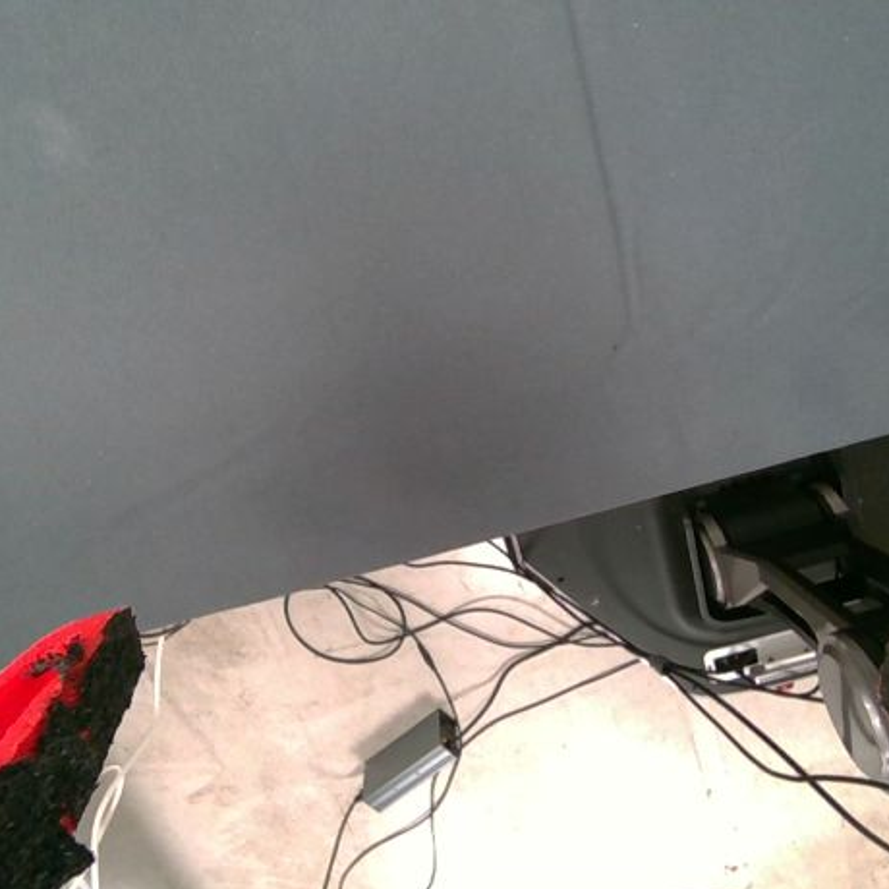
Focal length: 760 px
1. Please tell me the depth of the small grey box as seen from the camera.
From the viewpoint of this photo, the small grey box is 1.60 m away.
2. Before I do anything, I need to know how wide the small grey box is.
The real width of the small grey box is roughly 0.11 m.
